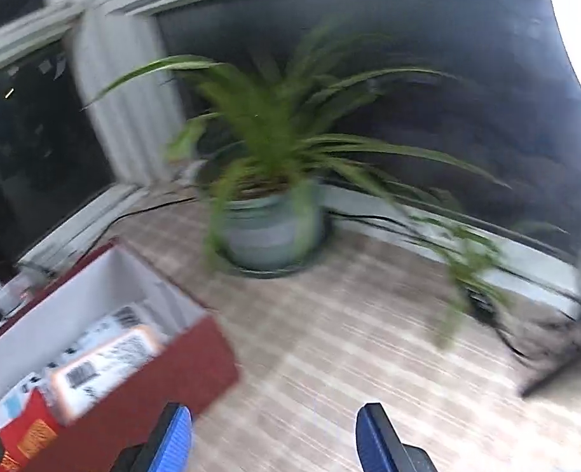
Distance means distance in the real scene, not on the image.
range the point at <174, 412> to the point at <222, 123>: 57 centimeters
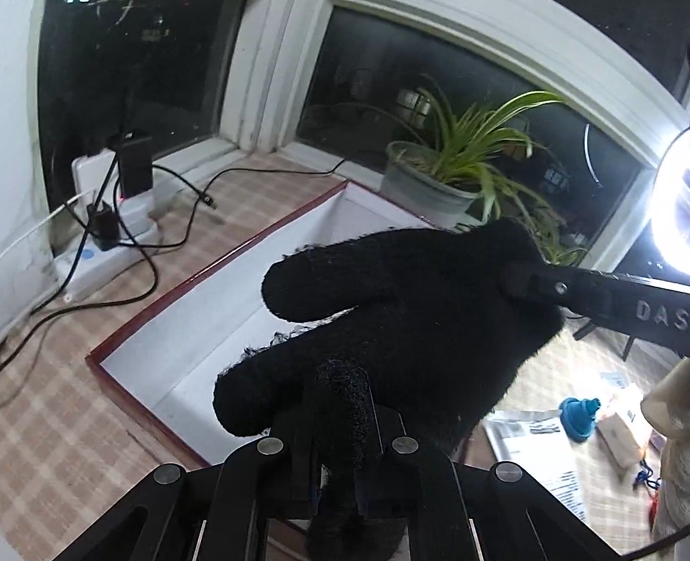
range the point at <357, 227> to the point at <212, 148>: 32 centimeters
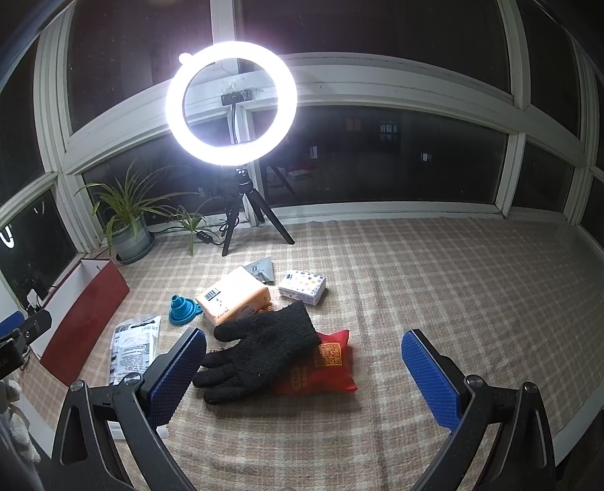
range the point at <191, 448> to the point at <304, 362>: 21 centimeters
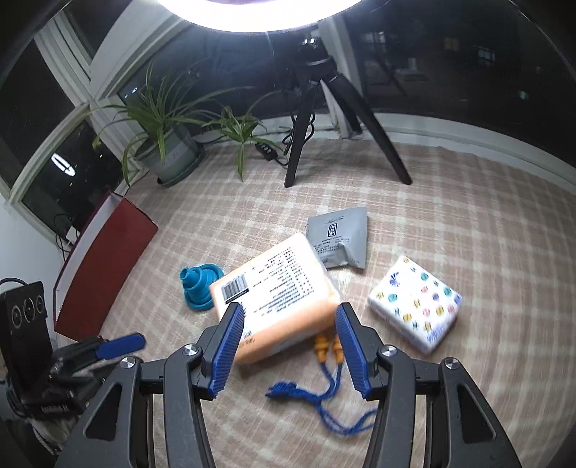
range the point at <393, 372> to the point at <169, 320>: 29 centimeters
